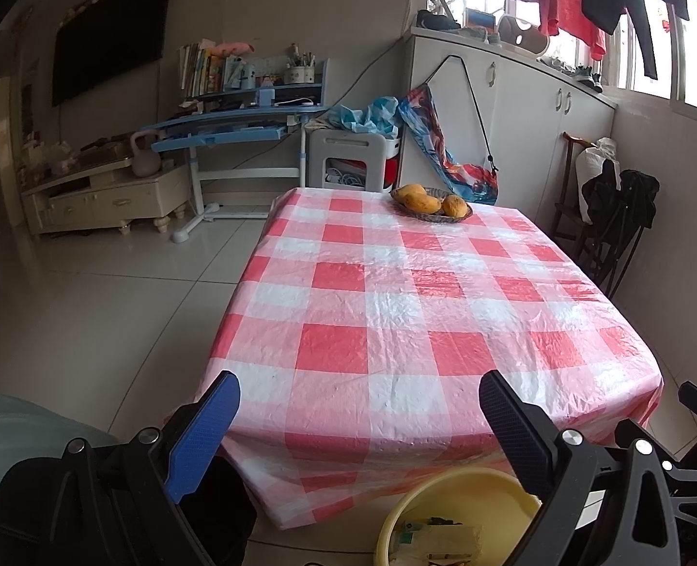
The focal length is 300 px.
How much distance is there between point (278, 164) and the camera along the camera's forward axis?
141.5 centimetres

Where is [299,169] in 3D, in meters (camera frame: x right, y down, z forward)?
(-0.224, -0.518, 1.279)

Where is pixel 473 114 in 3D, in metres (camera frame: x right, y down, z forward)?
(0.539, -0.742, 1.072)

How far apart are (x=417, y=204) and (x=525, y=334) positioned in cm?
28.4

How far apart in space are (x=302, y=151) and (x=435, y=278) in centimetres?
110.8

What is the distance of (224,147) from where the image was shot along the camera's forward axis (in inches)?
54.33

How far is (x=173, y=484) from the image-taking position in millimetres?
52

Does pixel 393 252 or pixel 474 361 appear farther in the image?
pixel 393 252

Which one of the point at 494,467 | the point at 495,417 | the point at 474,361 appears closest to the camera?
the point at 495,417

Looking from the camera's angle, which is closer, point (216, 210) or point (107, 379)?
point (107, 379)

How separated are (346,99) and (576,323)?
141.0 cm

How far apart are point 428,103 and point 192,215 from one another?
1.31 metres

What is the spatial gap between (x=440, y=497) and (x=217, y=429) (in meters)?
0.40

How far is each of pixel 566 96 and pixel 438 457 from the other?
162.5 centimetres

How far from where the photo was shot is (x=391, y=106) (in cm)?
106.2

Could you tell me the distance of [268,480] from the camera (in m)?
0.22

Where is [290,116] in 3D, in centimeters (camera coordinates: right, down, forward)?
(-21.4, -60.2, 95.0)

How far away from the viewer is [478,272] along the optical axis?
1.153 ft

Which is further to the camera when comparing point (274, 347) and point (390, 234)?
point (390, 234)

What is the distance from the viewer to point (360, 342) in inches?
9.57

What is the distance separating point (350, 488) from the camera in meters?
0.28

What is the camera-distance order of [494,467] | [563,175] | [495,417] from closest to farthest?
[495,417]
[494,467]
[563,175]

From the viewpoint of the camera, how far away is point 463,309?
0.948ft
